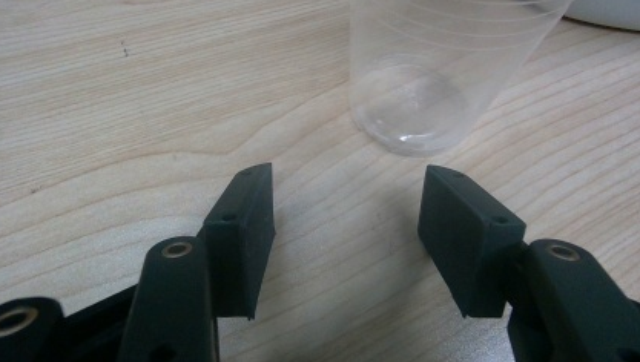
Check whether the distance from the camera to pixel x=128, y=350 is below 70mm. yes
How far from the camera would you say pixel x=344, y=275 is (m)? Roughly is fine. 0.10m
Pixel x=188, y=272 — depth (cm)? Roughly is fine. 6cm
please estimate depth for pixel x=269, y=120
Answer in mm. 131mm
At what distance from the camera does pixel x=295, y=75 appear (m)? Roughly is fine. 0.14m
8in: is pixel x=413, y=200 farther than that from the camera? no
